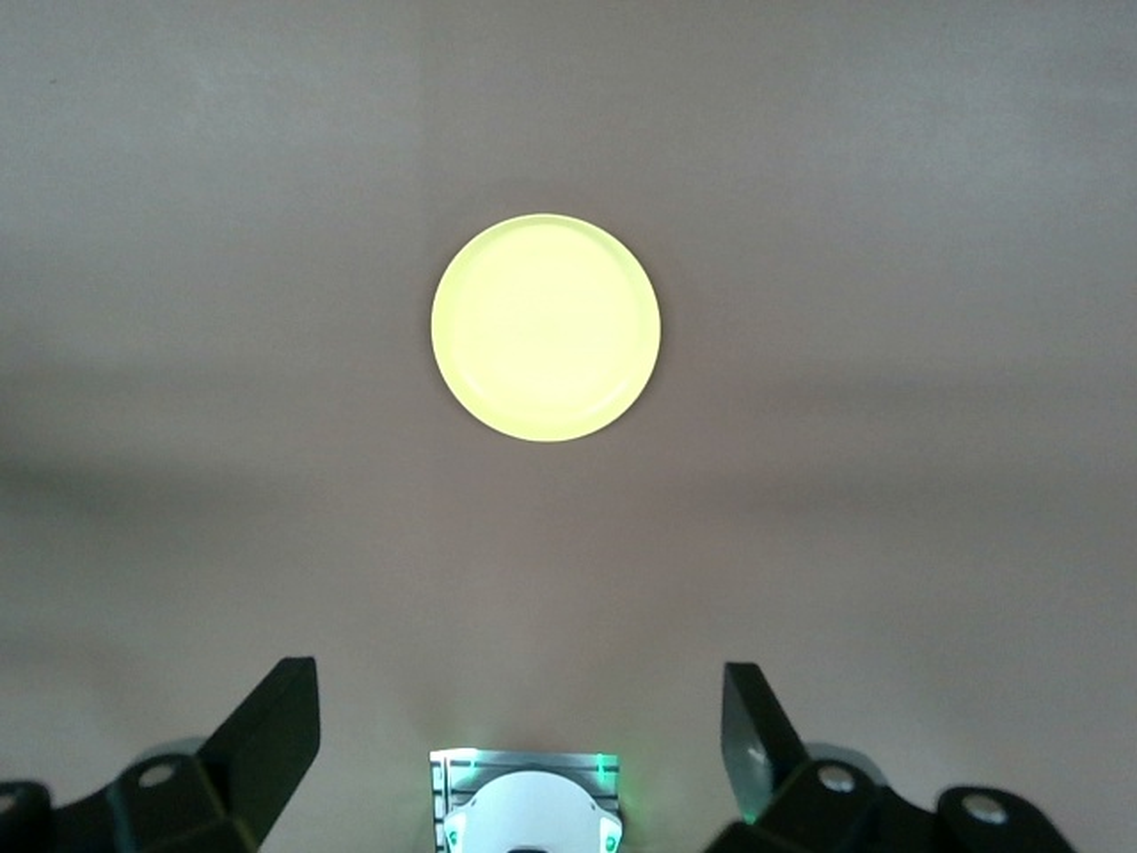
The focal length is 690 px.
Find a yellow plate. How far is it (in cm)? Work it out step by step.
Location: (546, 310)
Edges: (432, 327), (659, 327)
Apparent size = 659 - 432 = 227 px
Physical size ≈ 18.4 cm
Depth = focal length * physical size / apparent size = 690 * 18.4 / 227 = 55.9 cm
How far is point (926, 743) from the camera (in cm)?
69.1
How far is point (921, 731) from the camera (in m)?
0.687
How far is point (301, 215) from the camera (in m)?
0.545
